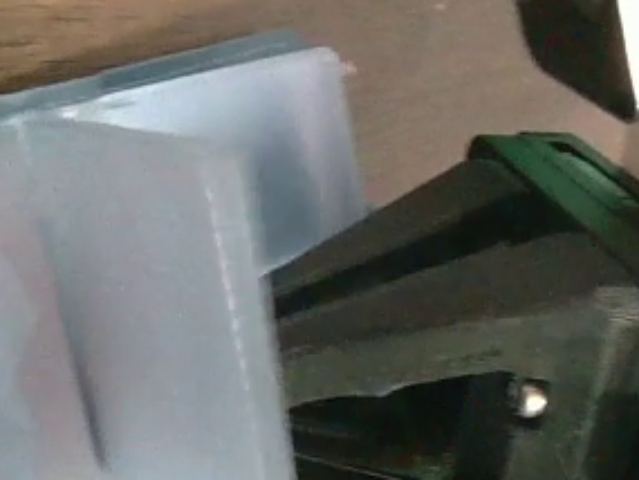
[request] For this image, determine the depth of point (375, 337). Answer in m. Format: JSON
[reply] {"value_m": 0.127}
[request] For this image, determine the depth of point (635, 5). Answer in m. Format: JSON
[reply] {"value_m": 0.119}
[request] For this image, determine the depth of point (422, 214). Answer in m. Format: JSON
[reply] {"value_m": 0.158}
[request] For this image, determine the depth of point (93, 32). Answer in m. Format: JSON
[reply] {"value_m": 0.155}
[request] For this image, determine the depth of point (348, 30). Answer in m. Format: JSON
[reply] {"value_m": 0.222}
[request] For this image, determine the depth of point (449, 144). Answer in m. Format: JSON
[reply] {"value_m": 0.269}
